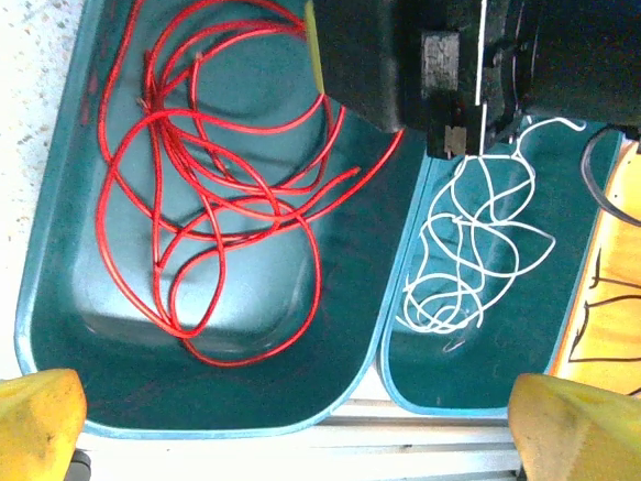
how far is the hand from the big teal tray at column 148, row 392 at the finger tips
Measure in m.
About 0.134 metres
